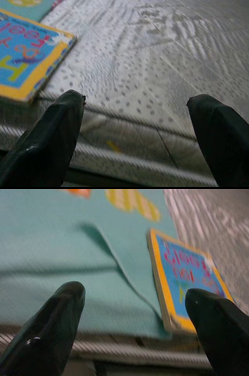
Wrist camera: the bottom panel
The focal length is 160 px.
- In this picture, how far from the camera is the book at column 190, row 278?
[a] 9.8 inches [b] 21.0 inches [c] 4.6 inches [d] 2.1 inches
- a
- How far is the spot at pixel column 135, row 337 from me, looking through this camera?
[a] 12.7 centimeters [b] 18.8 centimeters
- b
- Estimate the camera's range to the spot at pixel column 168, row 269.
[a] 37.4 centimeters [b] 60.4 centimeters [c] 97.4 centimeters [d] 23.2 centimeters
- d
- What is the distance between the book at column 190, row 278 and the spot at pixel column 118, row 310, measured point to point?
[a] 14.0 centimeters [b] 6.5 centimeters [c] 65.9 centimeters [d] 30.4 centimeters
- a
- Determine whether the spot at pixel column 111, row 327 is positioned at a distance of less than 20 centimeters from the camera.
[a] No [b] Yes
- b
